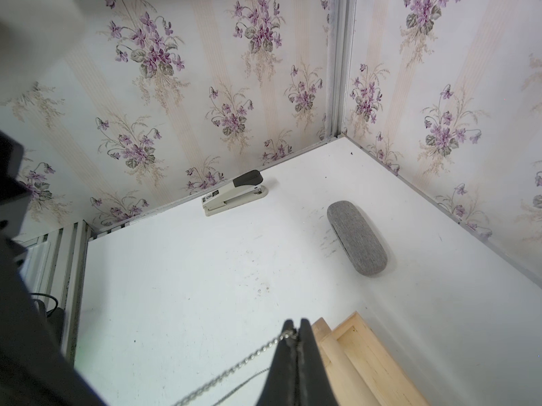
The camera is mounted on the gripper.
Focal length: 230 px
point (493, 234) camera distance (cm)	42
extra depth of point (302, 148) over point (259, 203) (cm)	21
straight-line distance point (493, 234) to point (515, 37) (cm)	32
